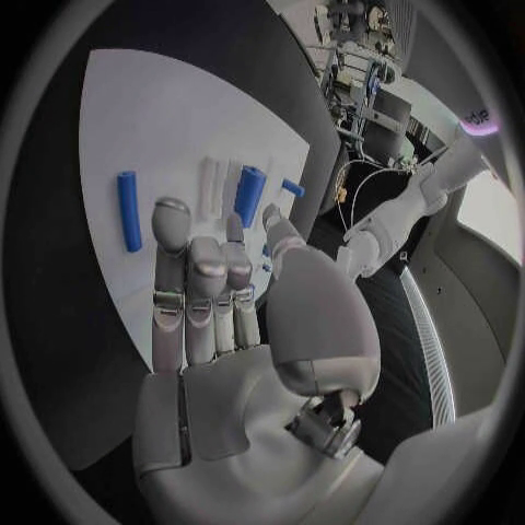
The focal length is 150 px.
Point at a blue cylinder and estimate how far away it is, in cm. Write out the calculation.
Location: (252, 181)
Endpoints: (236, 194), (259, 200)
Size in pixels = sqrt((259 - 236)^2 + (200 - 194)^2) = 24 px
Real size ≈ 2.8 cm
Distance from the camera = focal length * real size / size in pixels = 150 * 2.8 / 24 = 17.5 cm
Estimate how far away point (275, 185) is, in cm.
25.3
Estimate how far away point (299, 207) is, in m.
0.427
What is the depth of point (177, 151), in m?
0.106
